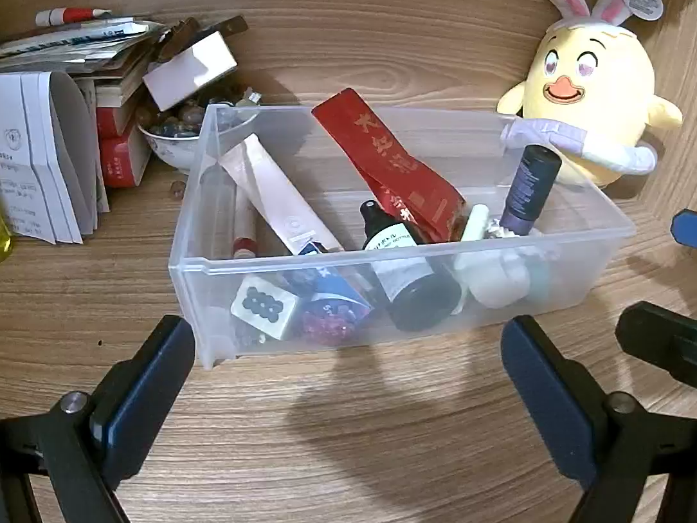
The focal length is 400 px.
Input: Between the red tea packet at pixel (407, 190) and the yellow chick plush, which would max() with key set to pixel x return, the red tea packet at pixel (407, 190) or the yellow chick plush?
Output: the yellow chick plush
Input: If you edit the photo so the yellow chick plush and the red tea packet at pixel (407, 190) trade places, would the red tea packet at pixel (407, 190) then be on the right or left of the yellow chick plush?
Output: right
